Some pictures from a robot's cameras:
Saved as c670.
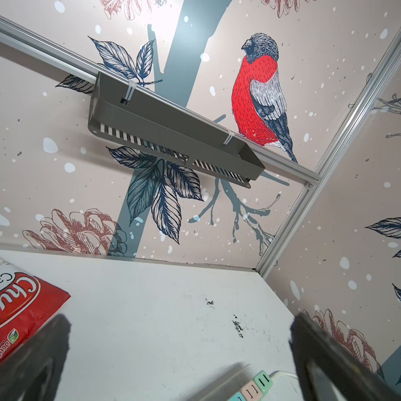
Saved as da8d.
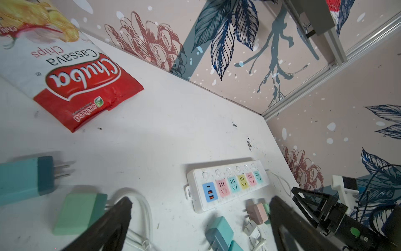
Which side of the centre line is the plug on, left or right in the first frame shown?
right

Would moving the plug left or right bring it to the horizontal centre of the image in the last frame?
right

